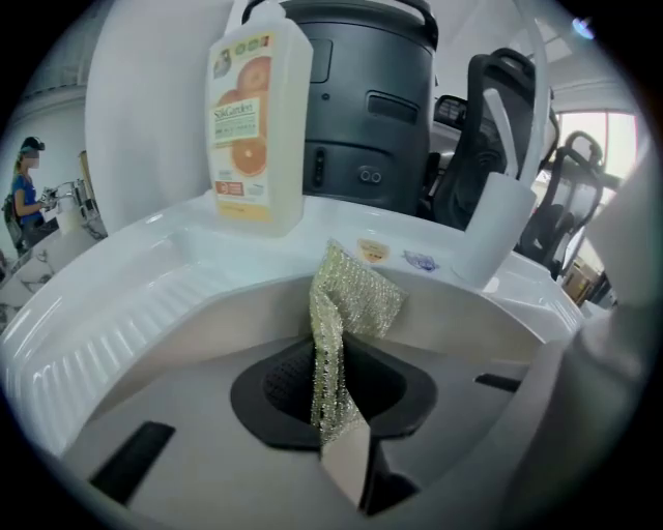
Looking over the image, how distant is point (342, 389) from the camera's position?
8.3 centimetres

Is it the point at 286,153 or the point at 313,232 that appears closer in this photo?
the point at 286,153

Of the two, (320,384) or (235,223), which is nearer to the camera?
(320,384)

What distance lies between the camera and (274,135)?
10.7cm

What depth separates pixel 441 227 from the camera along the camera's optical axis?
7.52 inches

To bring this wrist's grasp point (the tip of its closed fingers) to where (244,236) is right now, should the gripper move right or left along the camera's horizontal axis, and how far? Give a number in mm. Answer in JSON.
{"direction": "left", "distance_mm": 102}

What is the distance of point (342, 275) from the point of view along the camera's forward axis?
114mm

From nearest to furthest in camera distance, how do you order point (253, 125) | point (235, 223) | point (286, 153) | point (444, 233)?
point (253, 125)
point (286, 153)
point (235, 223)
point (444, 233)

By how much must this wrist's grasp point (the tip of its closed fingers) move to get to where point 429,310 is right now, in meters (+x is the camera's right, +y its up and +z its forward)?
(0.084, 0.008, 0.017)

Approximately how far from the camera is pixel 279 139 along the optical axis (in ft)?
0.371

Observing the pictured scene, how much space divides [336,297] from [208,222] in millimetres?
189

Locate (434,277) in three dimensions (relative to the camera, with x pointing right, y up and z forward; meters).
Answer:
(0.099, -0.016, 0.131)

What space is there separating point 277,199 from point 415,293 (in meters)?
0.159

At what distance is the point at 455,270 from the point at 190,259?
29.8 centimetres

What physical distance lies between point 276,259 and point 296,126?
136 mm

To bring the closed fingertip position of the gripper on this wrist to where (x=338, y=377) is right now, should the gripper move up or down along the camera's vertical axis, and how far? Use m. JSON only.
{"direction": "down", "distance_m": 0.019}

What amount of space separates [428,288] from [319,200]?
7.02 inches

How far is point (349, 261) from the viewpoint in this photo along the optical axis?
11.9 cm

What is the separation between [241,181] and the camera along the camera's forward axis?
0.422 feet

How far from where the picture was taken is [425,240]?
18.5 centimetres

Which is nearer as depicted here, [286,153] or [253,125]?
[253,125]

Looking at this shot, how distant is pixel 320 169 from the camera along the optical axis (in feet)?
1.029

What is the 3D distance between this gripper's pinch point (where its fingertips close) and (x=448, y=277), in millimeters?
126

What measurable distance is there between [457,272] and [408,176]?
28.9cm

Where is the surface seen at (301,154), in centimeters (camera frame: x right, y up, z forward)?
(-3.1, 12.1, 15.6)

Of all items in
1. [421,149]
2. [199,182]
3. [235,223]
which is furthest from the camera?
[421,149]

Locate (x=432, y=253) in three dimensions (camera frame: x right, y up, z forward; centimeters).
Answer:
(12.7, 1.0, 17.3)
